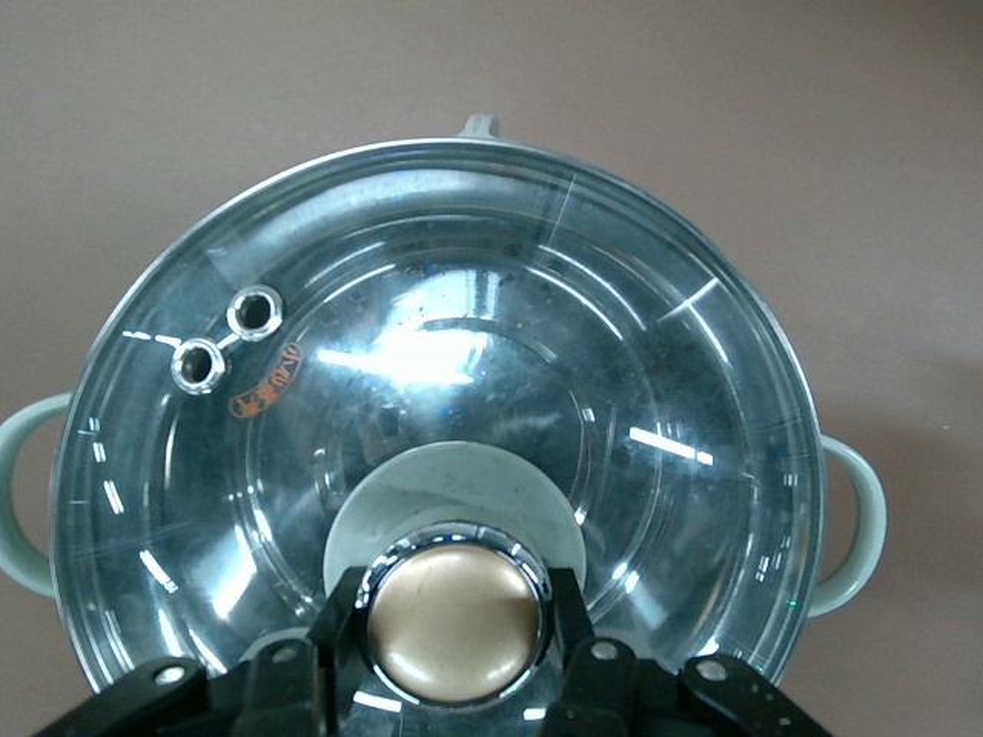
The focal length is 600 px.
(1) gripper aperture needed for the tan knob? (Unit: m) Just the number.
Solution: 0.039
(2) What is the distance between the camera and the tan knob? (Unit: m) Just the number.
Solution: 0.131
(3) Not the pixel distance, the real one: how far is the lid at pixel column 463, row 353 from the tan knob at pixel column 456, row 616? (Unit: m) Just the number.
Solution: 0.103
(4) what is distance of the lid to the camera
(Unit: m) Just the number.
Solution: 0.215
